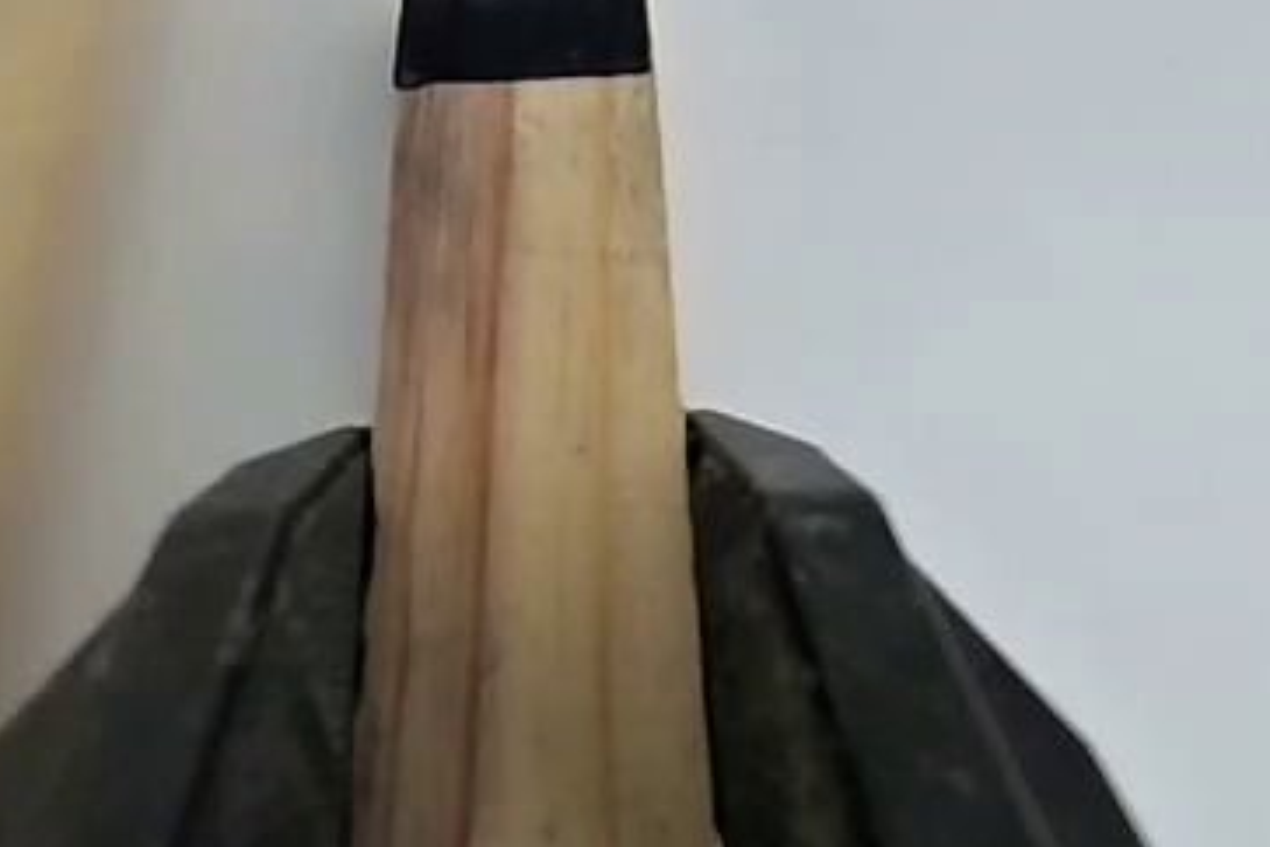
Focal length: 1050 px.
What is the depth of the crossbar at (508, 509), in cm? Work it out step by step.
Actual size ≈ 2.6 cm
Endpoints: (376, 509), (687, 509)
Size in pixels = 687 - 376 = 311 px
Depth = focal length * actual size / size in pixels = 1050 * 2.6 / 311 = 8.8 cm
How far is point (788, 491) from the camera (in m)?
0.08
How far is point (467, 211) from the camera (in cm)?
10.1
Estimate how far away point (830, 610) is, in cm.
6.9
